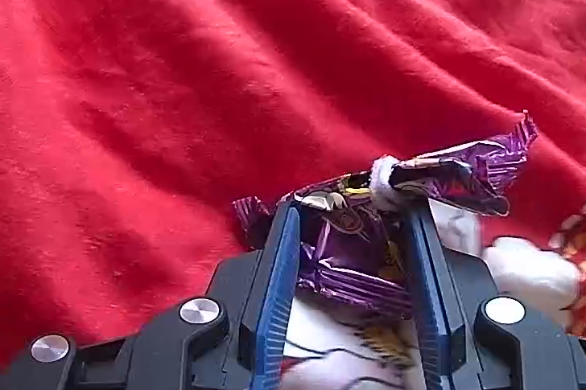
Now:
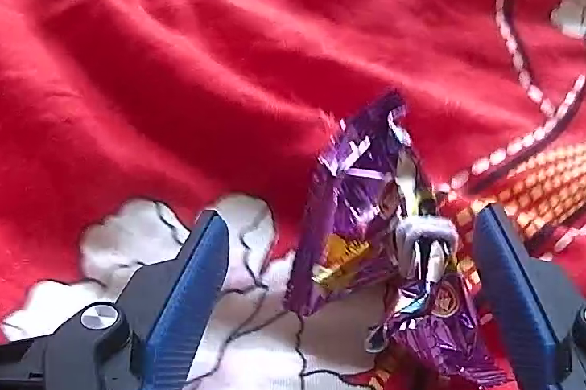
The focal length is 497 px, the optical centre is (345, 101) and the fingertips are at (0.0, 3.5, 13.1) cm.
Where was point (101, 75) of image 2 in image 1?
[294, 50]
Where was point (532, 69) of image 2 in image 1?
out of view
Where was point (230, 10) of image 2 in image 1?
[412, 6]
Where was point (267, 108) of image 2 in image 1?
[483, 107]
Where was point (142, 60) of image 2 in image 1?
[352, 42]
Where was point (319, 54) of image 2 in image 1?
[503, 61]
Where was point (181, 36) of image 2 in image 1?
[379, 24]
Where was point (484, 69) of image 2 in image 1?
out of view
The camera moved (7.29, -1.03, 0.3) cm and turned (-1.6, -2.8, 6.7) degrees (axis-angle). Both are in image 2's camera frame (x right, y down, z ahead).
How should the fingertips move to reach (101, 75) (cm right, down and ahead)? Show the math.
Same point in image 1: (294, 50)
Lens distortion: too large to triangulate
Depth ≈ 15.0 cm
Right of the camera ≈ -8.1 cm
Down from the camera ≈ -0.9 cm
From the fingertips = (right, down, depth) − fingertips = (-8.1, -0.9, 15.0) − (0.0, 3.5, 13.1) = (-8.1, -4.4, 1.9) cm
Is that point where the fingertips would close? no
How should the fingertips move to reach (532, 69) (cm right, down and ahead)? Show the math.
Same point in image 1: out of view, so can't triangulate
Depth ≈ 19.8 cm
Right of the camera ≈ 7.8 cm
Down from the camera ≈ -1.4 cm
From the fingertips = (right, down, depth) − fingertips = (7.8, -1.4, 19.8) − (0.0, 3.5, 13.1) = (7.8, -4.9, 6.7) cm
Is that point where the fingertips would close? no
